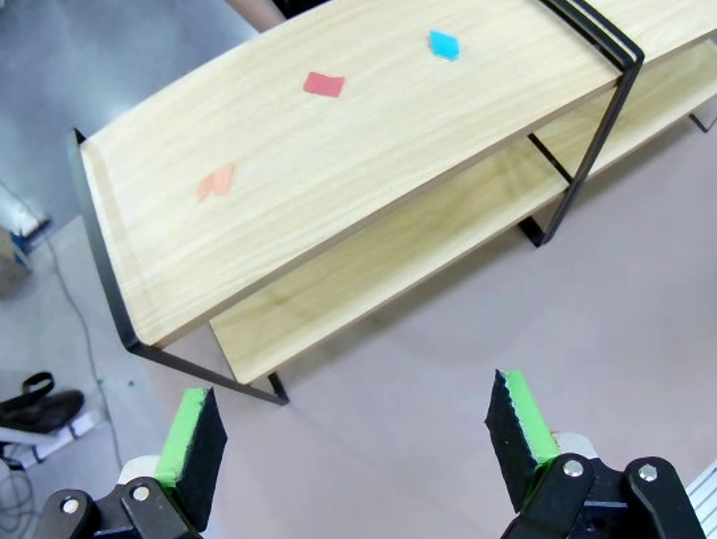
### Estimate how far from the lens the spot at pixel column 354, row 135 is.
Approximately 1.0 feet.

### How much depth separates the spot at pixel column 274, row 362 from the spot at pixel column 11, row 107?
Approximately 5.5 feet.

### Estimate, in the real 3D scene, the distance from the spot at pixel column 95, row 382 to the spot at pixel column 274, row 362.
Approximately 4.6 feet.

